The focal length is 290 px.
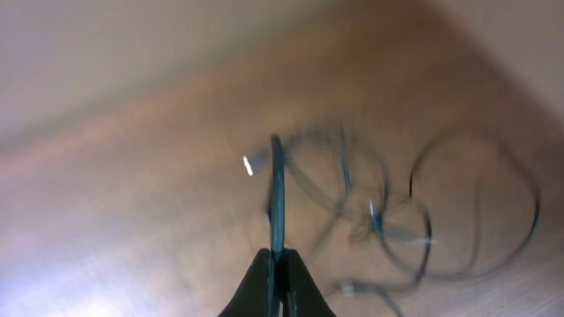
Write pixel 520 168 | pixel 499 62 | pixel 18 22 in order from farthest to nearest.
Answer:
pixel 499 62 > pixel 520 168 > pixel 18 22

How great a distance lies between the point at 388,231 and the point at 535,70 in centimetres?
34.2

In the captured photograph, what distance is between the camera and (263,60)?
0.511 metres

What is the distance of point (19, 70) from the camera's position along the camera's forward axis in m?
0.397

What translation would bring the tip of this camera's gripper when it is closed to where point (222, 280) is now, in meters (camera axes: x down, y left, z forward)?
(0.126, 0.074, 0.279)

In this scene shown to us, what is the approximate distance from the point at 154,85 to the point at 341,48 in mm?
339

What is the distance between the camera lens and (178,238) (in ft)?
1.312

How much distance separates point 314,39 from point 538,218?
0.429 meters

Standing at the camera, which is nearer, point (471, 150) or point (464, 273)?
point (464, 273)

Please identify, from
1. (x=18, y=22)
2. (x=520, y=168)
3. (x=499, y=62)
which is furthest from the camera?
(x=499, y=62)

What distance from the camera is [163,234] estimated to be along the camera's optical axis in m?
0.404

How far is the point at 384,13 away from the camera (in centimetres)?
52.8

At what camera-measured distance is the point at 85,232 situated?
41.6 centimetres

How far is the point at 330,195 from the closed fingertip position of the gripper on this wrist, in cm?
31.8

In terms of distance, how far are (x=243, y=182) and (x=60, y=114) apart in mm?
348

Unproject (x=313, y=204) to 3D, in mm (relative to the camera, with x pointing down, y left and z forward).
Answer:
(66, -48, 402)

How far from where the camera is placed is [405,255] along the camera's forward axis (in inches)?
14.37

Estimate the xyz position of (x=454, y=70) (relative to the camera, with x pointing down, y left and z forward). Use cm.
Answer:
(-14.3, -28.8, 46.5)

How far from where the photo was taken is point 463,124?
42.7 centimetres

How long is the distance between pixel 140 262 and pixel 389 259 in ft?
1.098

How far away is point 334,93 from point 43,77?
444mm

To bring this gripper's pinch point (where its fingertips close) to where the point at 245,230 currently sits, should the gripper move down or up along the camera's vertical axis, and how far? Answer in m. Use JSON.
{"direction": "down", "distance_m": 0.066}

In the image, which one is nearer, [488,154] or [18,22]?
[18,22]

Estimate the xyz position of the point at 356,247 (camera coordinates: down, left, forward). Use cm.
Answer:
(11.8, -10.1, 37.4)

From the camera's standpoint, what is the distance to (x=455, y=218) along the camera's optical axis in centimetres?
37.7

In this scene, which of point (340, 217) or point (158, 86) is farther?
point (158, 86)

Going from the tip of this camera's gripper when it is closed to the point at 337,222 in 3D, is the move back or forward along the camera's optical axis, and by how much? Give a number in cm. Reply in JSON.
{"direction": "forward", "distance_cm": 29.4}
